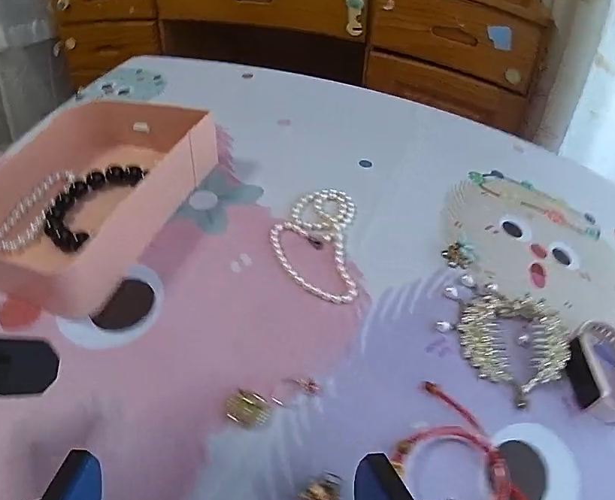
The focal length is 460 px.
Prompt: Locate a small gold charm and estimate the distance from the camera (mm).
Response: x=321, y=493, 193 millimetres

Prompt: Which has the larger depth value, the surface at x=601, y=346 or the gold pendant at x=249, y=407?
Response: The surface at x=601, y=346.

Prompt: Distance of the wooden dresser at x=283, y=4 from the lens? (Unit: mm)
Response: 897 millimetres.

